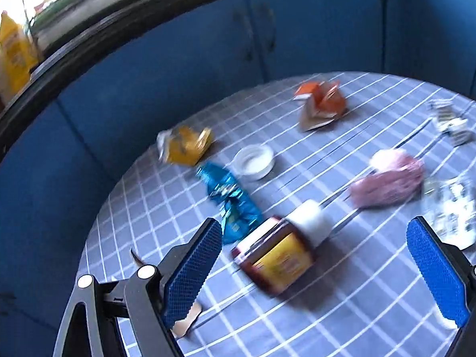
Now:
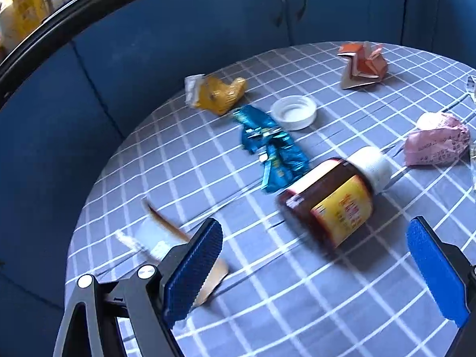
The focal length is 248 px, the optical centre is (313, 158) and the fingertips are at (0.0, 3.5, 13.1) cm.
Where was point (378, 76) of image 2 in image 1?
[336, 114]
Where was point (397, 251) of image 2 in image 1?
[344, 291]
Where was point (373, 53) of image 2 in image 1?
[330, 91]
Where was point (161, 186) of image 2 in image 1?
[145, 236]
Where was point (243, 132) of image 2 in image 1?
[206, 188]
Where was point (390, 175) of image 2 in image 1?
[328, 227]
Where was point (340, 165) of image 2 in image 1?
[277, 225]
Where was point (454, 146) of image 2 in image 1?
[404, 185]
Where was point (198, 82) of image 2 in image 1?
[167, 139]
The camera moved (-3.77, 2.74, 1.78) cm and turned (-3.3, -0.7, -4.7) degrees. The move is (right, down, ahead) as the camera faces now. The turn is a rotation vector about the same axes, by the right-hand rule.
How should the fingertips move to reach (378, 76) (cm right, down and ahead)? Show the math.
Same point in image 1: (336, 114)
Lens distortion: too large to triangulate
Depth ≈ 25.7 cm
Right of the camera ≈ 7.1 cm
Down from the camera ≈ -9.0 cm
Offset = (right, down, depth) - fingertips = (7.1, -9.0, 25.7) - (0.0, 3.5, 13.1) = (7.1, -12.5, 12.6) cm
Between the fingers? no
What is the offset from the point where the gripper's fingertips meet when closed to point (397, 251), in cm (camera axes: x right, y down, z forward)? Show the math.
Same point in image 1: (344, 291)
Lens distortion: too large to triangulate
Depth ≈ 14.4 cm
Right of the camera ≈ 5.4 cm
Down from the camera ≈ 6.0 cm
Offset = (right, down, depth) - fingertips = (5.4, 6.0, 14.4) - (0.0, 3.5, 13.1) = (5.4, 2.5, 1.3) cm
Between the fingers? no
